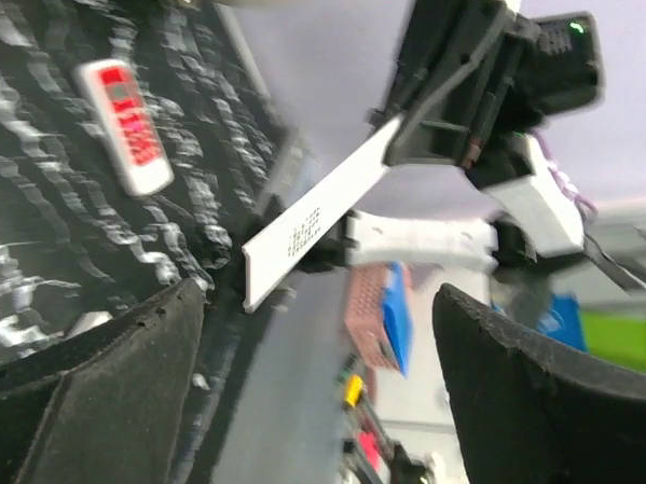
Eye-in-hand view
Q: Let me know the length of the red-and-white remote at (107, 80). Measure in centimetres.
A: Maybe 13.7 cm.
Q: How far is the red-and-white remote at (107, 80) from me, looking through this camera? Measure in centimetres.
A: Maybe 44.5 cm.
